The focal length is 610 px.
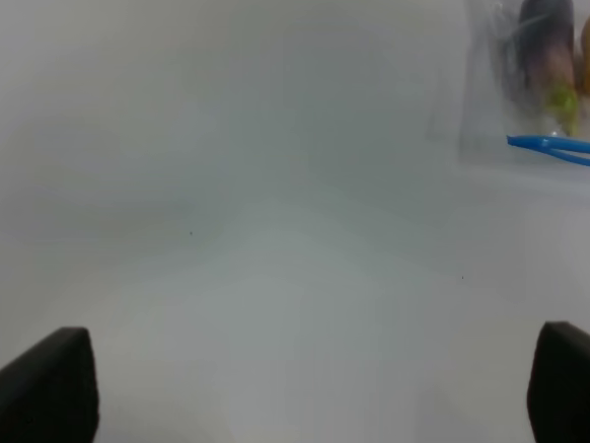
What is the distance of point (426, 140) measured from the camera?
47.5 centimetres

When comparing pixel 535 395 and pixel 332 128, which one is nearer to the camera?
pixel 535 395

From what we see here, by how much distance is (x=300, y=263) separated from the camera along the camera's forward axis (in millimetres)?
403

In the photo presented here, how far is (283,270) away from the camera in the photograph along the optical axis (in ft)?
1.31

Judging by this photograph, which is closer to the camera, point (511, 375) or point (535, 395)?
point (535, 395)

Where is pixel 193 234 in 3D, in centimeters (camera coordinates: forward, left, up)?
(40.4, 6.7, -0.9)

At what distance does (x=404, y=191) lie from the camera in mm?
446

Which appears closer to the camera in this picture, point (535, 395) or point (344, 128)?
point (535, 395)

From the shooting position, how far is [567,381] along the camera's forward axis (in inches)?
4.28

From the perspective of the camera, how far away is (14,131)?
427 mm

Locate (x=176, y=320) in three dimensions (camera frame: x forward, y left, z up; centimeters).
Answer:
(37.1, 7.1, -6.0)

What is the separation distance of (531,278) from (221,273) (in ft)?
0.69

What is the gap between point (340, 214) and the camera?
42.8cm

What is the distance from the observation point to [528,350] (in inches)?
15.26

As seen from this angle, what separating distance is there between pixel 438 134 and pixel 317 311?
0.606 feet

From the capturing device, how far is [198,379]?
353mm

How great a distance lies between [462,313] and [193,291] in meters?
0.17

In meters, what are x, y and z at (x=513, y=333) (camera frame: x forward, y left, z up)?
(0.393, -0.139, -0.071)

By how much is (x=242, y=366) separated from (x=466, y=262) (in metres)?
0.17

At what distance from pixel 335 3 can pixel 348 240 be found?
0.811 ft

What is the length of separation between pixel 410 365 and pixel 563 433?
266 millimetres
